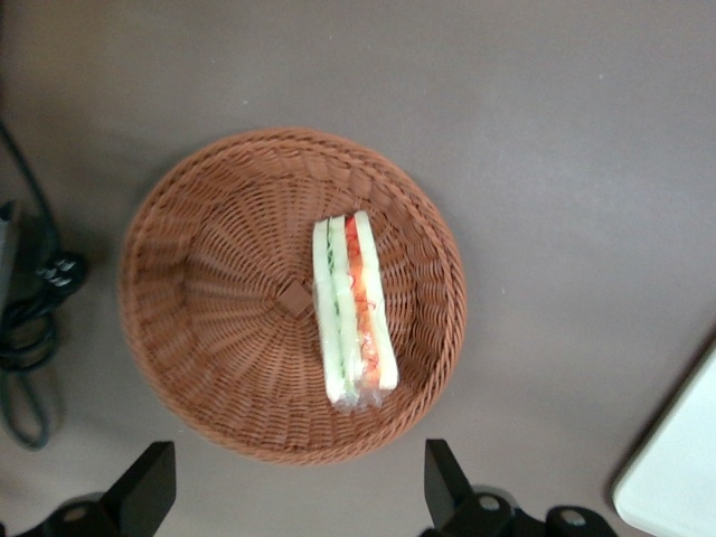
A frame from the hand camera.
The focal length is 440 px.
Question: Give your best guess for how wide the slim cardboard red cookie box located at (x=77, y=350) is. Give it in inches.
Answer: I'd need a view that shows the slim cardboard red cookie box, and this one doesn't.

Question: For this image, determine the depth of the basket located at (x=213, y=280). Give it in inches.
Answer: Roughly 15.6 in from the viewpoint.

